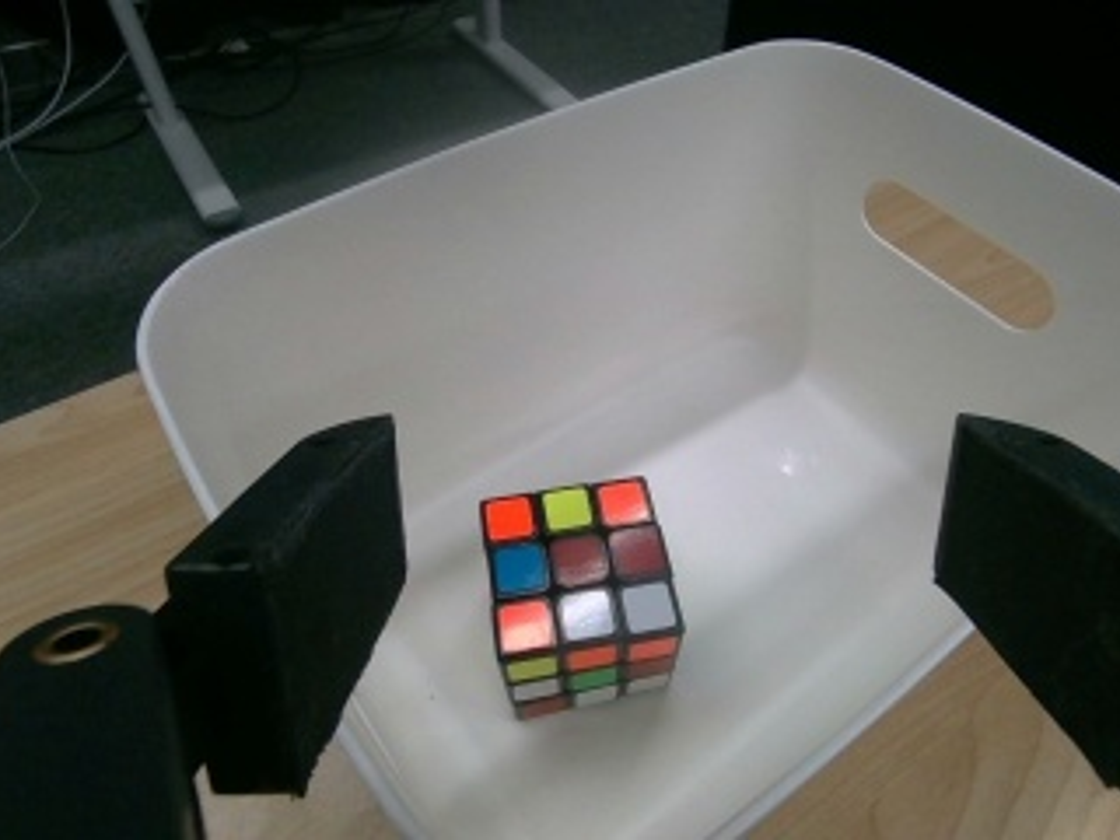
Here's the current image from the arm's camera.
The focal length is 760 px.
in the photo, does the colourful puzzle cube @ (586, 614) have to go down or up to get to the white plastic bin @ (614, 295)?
up
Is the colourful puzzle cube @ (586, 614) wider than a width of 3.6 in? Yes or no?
No.
